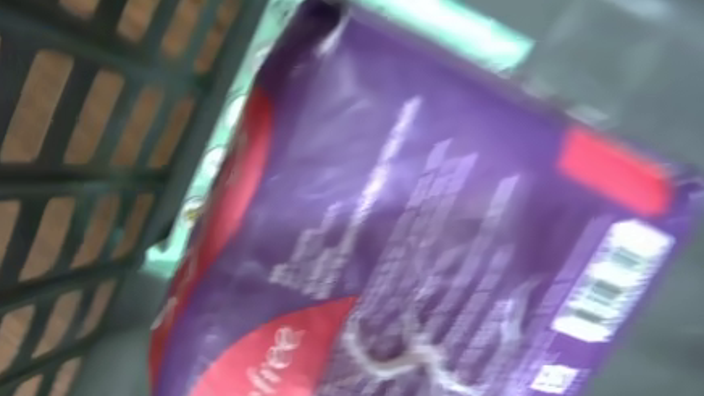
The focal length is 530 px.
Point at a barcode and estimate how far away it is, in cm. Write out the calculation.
Position in the image: (627, 261)
Endpoints: (577, 338), (648, 224)
Span in the image = √((648 - 577)² + (338 - 224)²) = 134 px
True span ≈ 3.4 cm
Distance from the camera = focal length × true span / span in the image = 530 × 3.4 / 134 = 13.4 cm
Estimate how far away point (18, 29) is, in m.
0.101
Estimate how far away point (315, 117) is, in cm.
11.4
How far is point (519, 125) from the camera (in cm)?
11.7
